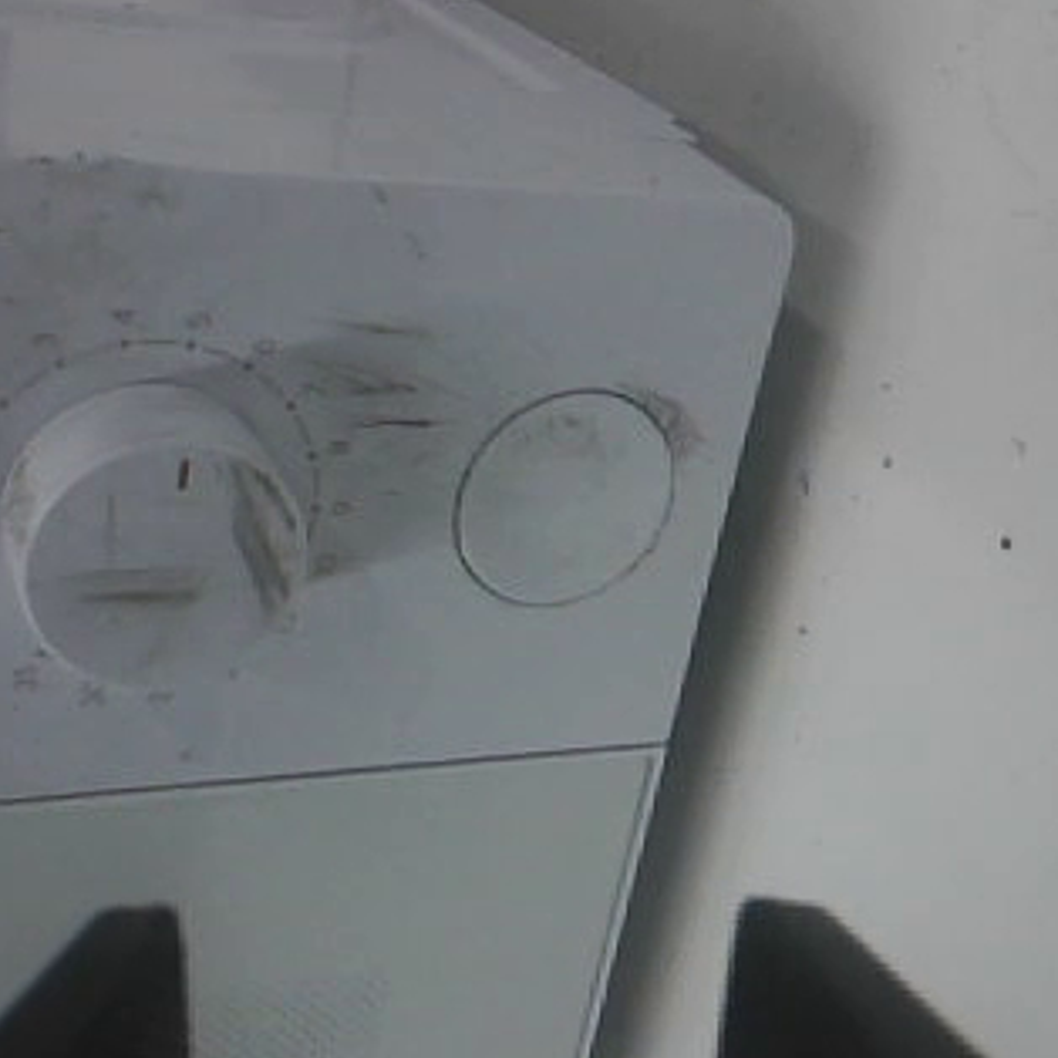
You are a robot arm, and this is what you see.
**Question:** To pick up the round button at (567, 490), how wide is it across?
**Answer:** Close to 1.4 inches.

